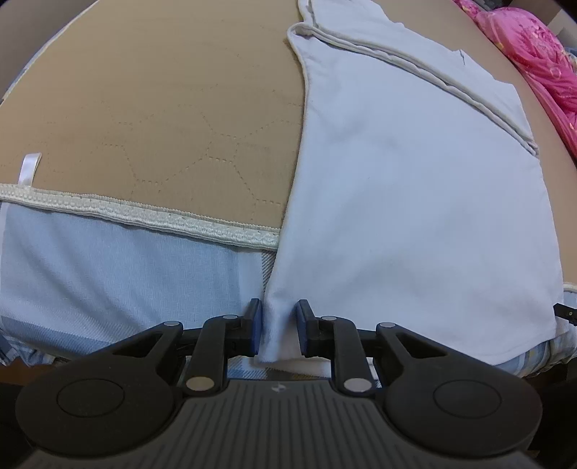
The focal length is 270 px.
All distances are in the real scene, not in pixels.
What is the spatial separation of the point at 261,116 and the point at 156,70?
4.36 inches

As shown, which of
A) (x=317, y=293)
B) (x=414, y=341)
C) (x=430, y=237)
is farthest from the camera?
(x=430, y=237)

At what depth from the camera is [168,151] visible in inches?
6.41

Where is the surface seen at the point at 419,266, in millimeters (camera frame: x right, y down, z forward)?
(96, 17, 176)

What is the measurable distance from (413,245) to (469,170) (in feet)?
0.498

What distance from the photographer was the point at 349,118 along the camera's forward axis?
0.207 m

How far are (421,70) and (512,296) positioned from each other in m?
0.299

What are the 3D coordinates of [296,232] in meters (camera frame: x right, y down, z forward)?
(0.006, -0.006, 0.161)

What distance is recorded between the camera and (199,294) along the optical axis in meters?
0.150

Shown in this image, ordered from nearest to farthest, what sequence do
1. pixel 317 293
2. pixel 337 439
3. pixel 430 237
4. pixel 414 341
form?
pixel 337 439
pixel 414 341
pixel 317 293
pixel 430 237

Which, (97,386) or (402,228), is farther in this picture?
(402,228)

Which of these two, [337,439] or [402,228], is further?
[402,228]

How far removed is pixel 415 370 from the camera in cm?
6.2

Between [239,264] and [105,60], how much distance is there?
24.6cm

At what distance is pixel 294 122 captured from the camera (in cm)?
19.3

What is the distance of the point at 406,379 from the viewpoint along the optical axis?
0.192 feet

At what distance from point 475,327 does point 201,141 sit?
267mm

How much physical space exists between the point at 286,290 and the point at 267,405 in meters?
0.098

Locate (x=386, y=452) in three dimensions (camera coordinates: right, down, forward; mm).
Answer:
(20, 42, 38)

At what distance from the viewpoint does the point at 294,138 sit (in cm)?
18.8

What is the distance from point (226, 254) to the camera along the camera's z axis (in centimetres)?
15.9

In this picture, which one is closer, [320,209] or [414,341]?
[414,341]

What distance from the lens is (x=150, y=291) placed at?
14.3 cm
